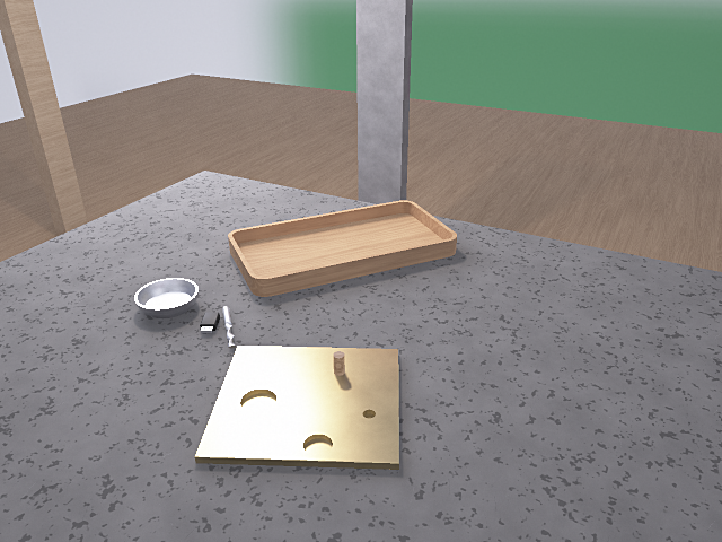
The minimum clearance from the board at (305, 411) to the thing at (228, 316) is 0.2 inches.
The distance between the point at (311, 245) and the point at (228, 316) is 8.9 inches.
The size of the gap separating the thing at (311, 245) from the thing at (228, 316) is 2.0 inches.
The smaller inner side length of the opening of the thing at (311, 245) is 6.4 inches.
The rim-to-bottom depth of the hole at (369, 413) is 0.2 inches.
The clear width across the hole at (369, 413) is 0.5 inches.
